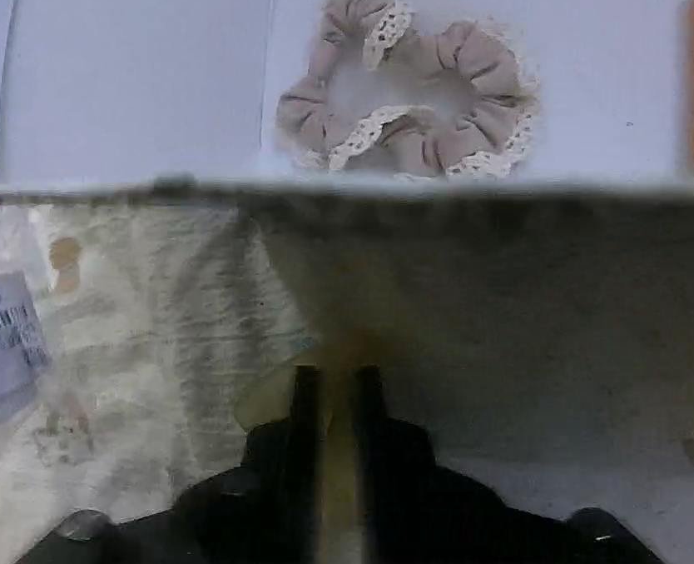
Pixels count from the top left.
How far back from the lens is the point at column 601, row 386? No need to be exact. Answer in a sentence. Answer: The point at column 601, row 386 is at a depth of 4 in.
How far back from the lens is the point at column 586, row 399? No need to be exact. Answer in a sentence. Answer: The point at column 586, row 399 is at a depth of 4 in.
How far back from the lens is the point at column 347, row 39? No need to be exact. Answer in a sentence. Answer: The point at column 347, row 39 is at a depth of 5 in.
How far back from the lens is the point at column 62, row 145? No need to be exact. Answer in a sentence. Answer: The point at column 62, row 145 is at a depth of 4 in.
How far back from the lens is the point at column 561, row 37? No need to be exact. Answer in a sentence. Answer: The point at column 561, row 37 is at a depth of 4 in.
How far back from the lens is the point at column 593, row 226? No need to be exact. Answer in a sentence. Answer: The point at column 593, row 226 is at a depth of 4 in.
